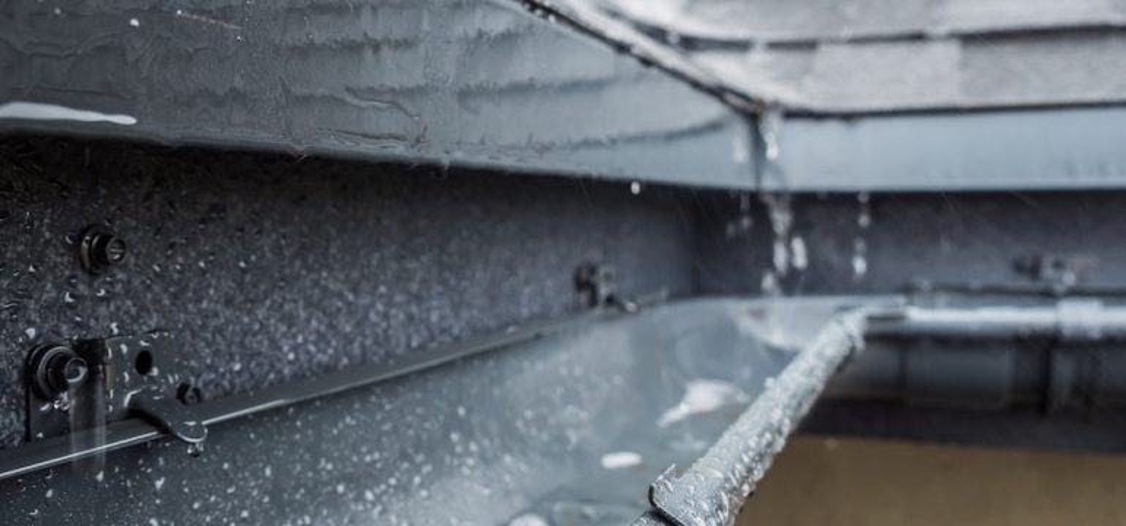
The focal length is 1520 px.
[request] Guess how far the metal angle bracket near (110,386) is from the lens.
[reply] about 58.5 cm
